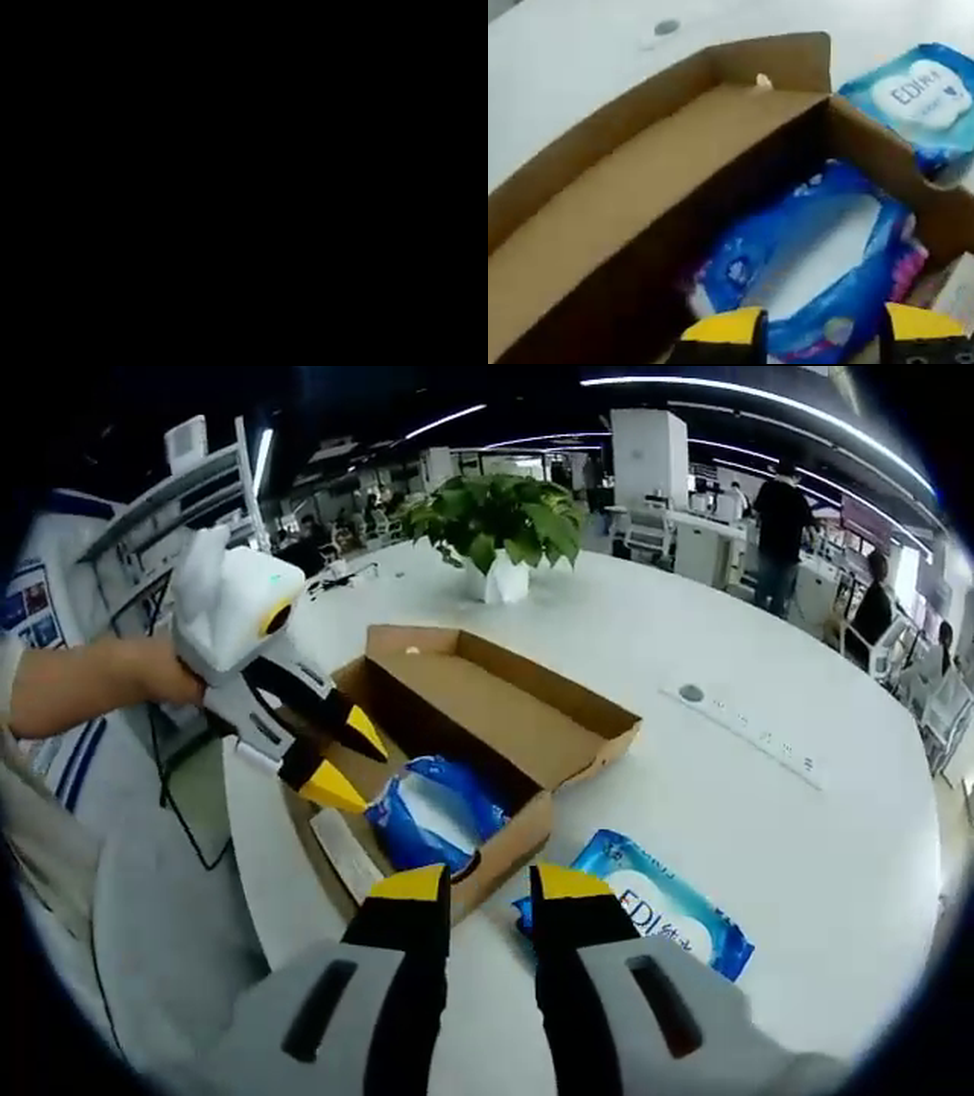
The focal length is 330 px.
Tell which is farther away: the point at [923, 79] or the open brown cardboard shoe box at [594, 246].
Answer:
the point at [923, 79]
The point at [898, 75] or the blue soft pack at [812, 274], farther from camera?
Answer:
the point at [898, 75]
So how far is the point at [923, 79] from the open brown cardboard shoe box at [594, 246] (metres)?
Answer:
around 0.290 m
Quick one: depth of the point at [610, 75] (metres)?
Answer:
around 0.376 m
Of the two, the point at [659, 43] and the point at [934, 165], which is closest to the camera?
Answer:
the point at [934, 165]
Now find how far the point at [898, 75] is from the blue soft pack at [812, 274]. In metres, please.
Answer:
around 0.203 m
